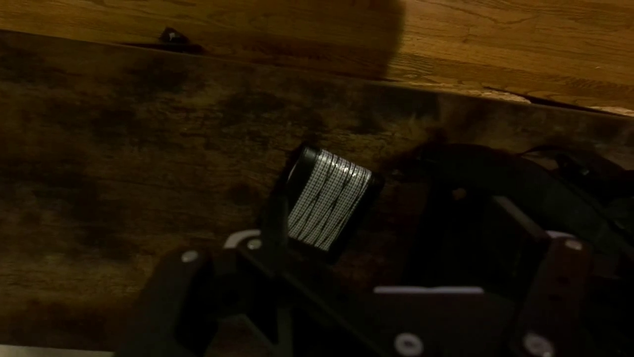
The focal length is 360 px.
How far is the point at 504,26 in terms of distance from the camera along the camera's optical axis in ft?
3.482

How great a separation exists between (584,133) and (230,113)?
358 millimetres

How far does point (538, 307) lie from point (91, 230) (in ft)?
1.364

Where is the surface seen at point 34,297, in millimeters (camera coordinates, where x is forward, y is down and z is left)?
(403, 130, 315)

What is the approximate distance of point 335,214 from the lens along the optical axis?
1.172 feet

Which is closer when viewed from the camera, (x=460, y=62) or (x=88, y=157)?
(x=88, y=157)

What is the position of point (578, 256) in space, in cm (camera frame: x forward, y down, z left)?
(11.0, 2.3, -7.8)

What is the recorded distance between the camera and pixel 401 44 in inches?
41.83

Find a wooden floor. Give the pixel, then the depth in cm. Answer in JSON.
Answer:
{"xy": [495, 45], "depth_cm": 107.8}

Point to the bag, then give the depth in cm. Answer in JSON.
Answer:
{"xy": [485, 163], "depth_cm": 30.5}

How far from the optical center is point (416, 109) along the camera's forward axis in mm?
356

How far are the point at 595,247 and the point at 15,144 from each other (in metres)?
0.489

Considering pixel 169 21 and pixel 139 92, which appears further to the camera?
pixel 169 21

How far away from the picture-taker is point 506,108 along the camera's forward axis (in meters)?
0.360

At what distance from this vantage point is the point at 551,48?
1090mm

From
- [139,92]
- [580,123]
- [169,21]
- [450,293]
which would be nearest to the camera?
[450,293]

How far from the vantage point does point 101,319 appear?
1.367ft

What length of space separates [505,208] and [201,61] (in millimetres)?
287

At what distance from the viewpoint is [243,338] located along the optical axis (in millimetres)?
437
